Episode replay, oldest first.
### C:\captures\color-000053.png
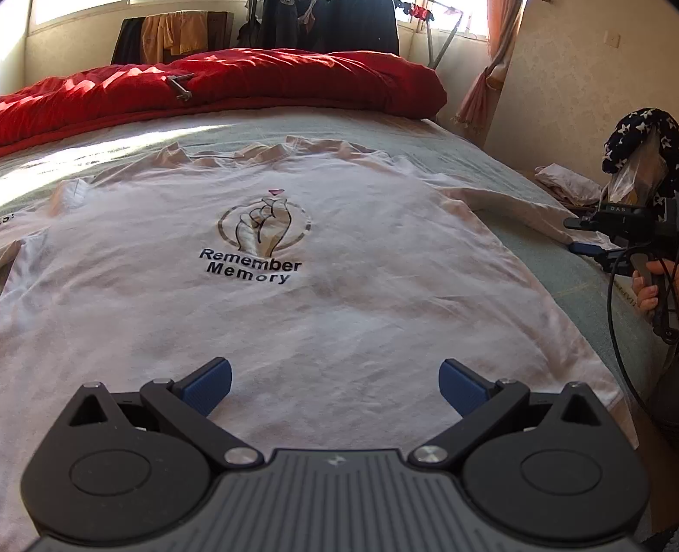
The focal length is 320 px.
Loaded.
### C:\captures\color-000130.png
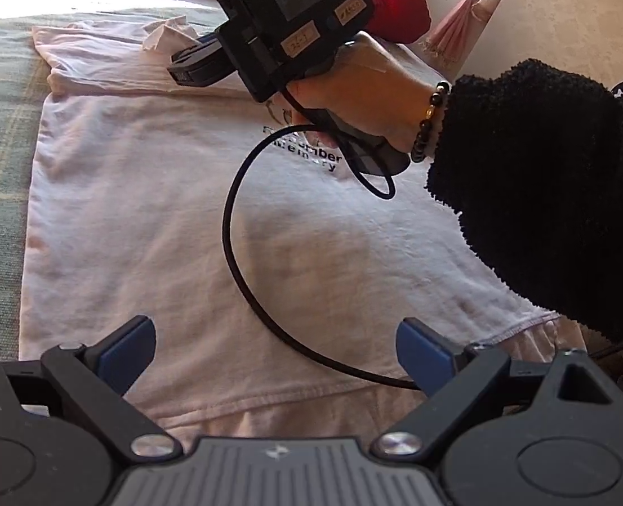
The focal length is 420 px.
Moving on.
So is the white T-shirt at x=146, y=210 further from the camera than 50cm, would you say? no
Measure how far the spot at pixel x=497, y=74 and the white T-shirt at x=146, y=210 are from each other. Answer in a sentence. The straight-line distance between the spot at pixel x=497, y=74 and the white T-shirt at x=146, y=210 is 205.0cm.
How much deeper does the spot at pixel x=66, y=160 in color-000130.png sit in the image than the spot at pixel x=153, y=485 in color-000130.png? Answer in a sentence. Along the viewing axis, the spot at pixel x=66, y=160 in color-000130.png lies beyond the spot at pixel x=153, y=485 in color-000130.png by 17.2cm.
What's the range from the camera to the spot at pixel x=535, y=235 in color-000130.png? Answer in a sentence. As far as I can tell, the spot at pixel x=535, y=235 in color-000130.png is 21.5cm from the camera.
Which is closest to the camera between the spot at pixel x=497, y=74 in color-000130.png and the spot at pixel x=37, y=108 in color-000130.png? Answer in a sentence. Looking at the spot at pixel x=497, y=74 in color-000130.png and the spot at pixel x=37, y=108 in color-000130.png, what sits nearer the lens is the spot at pixel x=37, y=108 in color-000130.png.
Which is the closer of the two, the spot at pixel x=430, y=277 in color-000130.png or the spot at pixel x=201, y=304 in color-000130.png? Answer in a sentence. Depth-wise, of the spot at pixel x=430, y=277 in color-000130.png and the spot at pixel x=201, y=304 in color-000130.png, the nearer is the spot at pixel x=201, y=304 in color-000130.png.
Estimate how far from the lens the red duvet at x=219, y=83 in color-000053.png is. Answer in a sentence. The red duvet at x=219, y=83 in color-000053.png is at a depth of 60.7cm.
